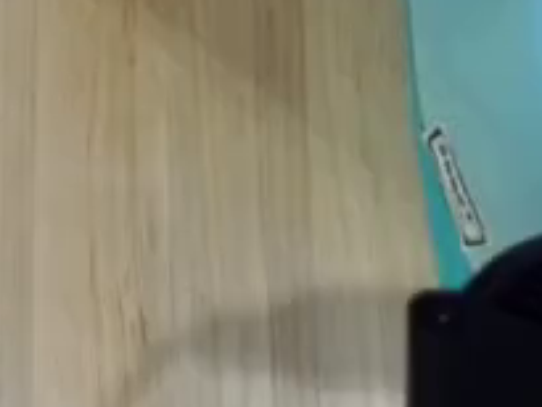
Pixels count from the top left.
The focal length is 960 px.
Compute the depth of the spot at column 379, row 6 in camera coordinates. ~0.31 metres
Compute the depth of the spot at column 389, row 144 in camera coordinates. ~0.30 metres
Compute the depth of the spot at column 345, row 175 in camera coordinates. ~0.30 metres
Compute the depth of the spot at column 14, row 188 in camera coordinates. ~0.33 metres
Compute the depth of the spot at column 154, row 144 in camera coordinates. ~0.32 metres
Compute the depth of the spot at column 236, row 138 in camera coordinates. ~0.31 metres
